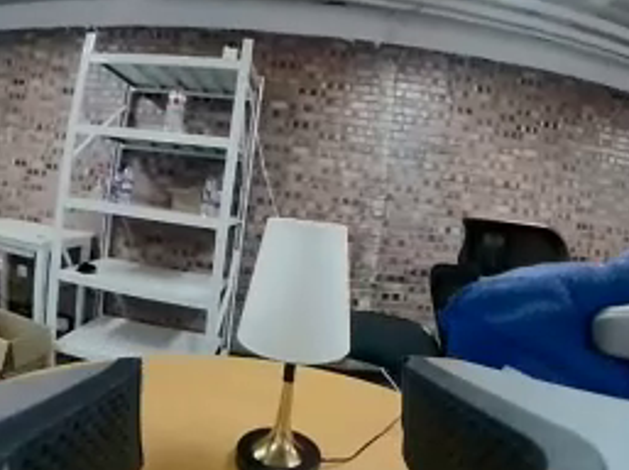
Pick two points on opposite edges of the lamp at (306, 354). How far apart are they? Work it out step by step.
Actual size ≈ 11.2 cm
Opposite edges: (255, 353), (343, 355)
Size in the image = √((343 − 255)² + (355 − 353)²) = 88 px
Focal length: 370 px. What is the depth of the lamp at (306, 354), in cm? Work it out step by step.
Distance = focal length × actual size ÷ size in the image = 370 × 11.2 ÷ 88 = 47.1 cm
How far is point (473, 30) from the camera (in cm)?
238.1
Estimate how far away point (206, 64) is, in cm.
187.0
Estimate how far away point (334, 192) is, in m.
2.416
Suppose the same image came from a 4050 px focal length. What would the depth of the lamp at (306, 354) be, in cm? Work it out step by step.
Distance = focal length × actual size ÷ size in the image = 4050 × 11.2 ÷ 88 = 515.5 cm
